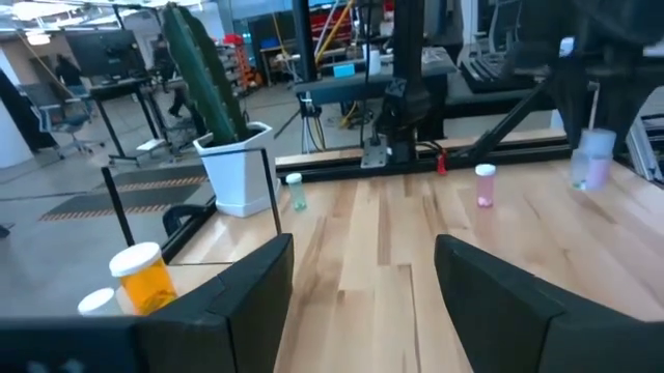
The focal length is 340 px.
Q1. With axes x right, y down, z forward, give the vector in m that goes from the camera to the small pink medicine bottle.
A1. (0.223, -0.029, 0.498)

